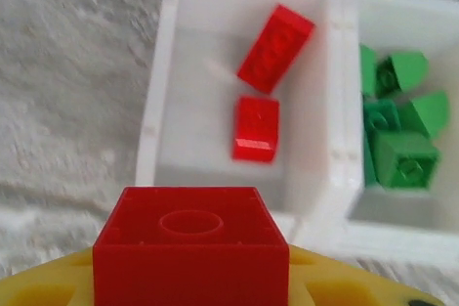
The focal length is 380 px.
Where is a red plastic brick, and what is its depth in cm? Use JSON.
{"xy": [190, 260], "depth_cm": 6.1}
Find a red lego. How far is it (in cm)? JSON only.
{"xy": [255, 139], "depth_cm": 28.5}
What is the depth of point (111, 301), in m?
0.061
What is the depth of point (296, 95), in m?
0.291
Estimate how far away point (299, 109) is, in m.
0.279
